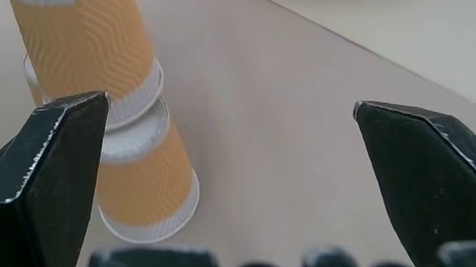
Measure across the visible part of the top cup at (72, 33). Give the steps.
Real size ≈ 5.3 cm
Opposite edges: (27, 50), (138, 9)
Apparent size = √((138 - 27)² + (50 - 9)²) = 118 px
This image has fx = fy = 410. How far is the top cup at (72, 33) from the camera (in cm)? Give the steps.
Depth = focal length · real size / apparent size = 410 · 5.3 / 118 = 18.4 cm
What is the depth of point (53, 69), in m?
0.183
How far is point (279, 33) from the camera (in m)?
0.393
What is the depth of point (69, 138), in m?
0.073
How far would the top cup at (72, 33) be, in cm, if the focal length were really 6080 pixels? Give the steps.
Depth = focal length · real size / apparent size = 6080 · 5.3 / 118 = 273.1 cm
